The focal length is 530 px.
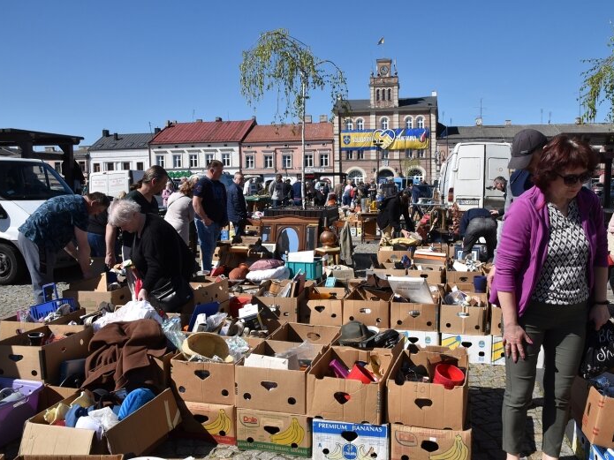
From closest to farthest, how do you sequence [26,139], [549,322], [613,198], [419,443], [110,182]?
[549,322]
[419,443]
[26,139]
[613,198]
[110,182]

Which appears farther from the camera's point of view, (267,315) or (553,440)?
(267,315)

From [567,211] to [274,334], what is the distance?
7.78 feet

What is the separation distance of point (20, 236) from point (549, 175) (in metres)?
5.01

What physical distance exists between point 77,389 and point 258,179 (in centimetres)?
4096

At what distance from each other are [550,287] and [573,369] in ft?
1.54

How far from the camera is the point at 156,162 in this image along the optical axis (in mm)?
61742

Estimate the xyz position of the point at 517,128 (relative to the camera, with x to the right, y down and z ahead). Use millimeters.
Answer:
(26354, -12737, 65396)

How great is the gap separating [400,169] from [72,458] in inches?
2159

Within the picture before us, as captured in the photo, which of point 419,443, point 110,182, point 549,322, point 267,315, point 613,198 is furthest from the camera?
point 110,182

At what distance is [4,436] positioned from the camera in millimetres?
3396

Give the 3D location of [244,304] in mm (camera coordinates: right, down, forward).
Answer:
(-641, 759, 5403)

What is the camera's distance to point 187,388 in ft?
11.7

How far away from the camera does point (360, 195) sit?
88.5 ft

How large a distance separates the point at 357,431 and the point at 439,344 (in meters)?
1.97

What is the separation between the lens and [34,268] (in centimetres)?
549

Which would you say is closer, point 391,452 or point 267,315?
point 391,452

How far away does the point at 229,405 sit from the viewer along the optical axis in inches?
136

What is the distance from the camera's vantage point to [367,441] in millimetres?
3141

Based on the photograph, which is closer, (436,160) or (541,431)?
(541,431)

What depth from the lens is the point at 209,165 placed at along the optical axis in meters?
7.81

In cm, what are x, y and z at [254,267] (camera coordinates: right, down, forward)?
(-70, 50, 708)

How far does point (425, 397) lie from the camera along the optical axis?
3.05m
